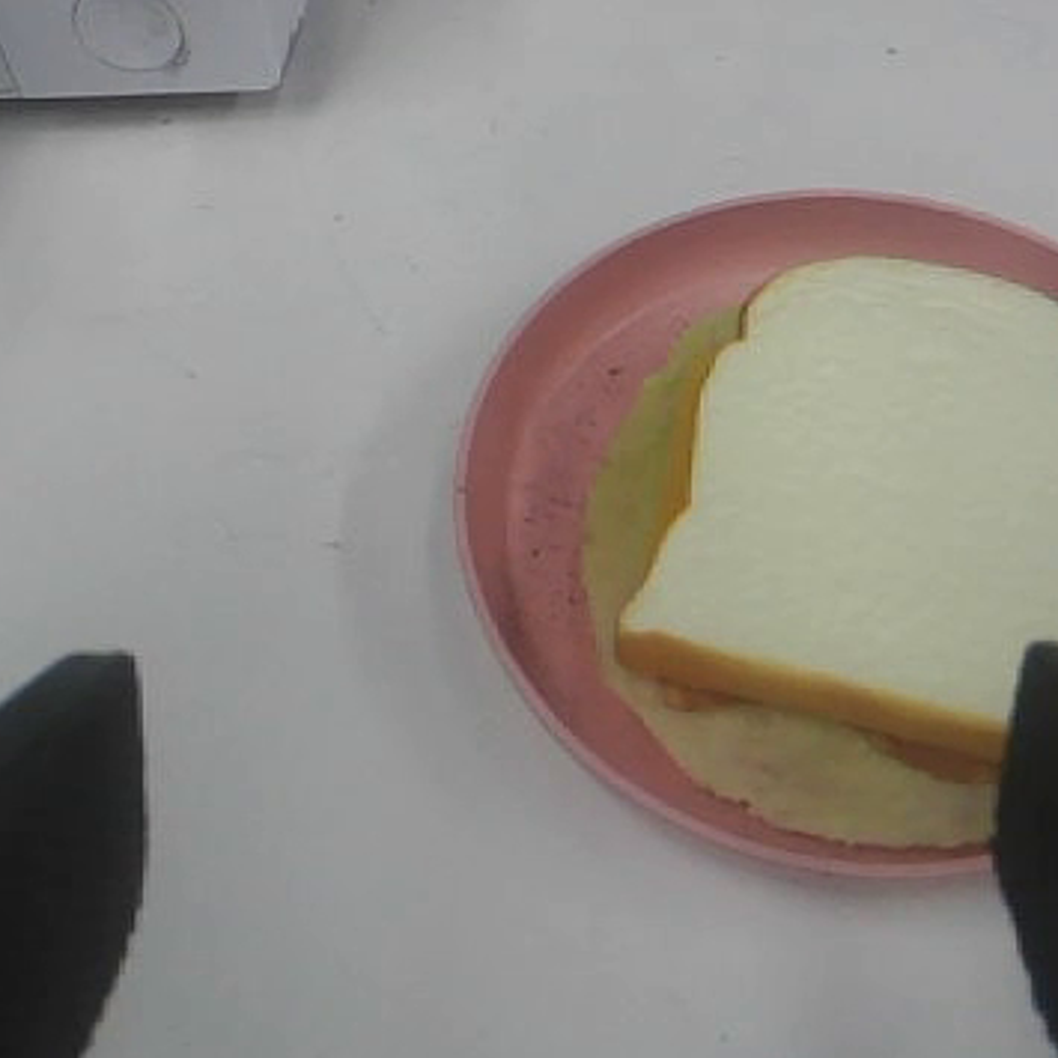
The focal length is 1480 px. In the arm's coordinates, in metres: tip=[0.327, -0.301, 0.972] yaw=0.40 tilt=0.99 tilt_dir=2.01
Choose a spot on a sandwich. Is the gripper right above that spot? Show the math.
Sandwich: pixel (898, 493)
Spot straight below the gripper: below the picture
Error right in the picture ~ 0.071 m
Error up in the picture ~ 0.138 m
Picture right, in the arm's axes = (cos(yaw), sin(yaw)) = (cos(0.40), sin(0.40)) = (0.921, 0.389)
Picture up, in the arm's axes = (-sin(yaw), cos(yaw)) = (-0.389, 0.921)
Move = error right * picture right + error up * picture up = 0.071 * (0.921, 0.389) + 0.138 * (-0.389, 0.921) = (0.012, 0.155) m
New position = tip + move = (0.327, -0.301) + (0.012, 0.155) = (0.339, -0.146) m
Distance to move = sqrt(0.012**2 + 0.155**2) = 0.155 m
Lined up (within 0.02 m)? 0.155 >= 0.02, so no
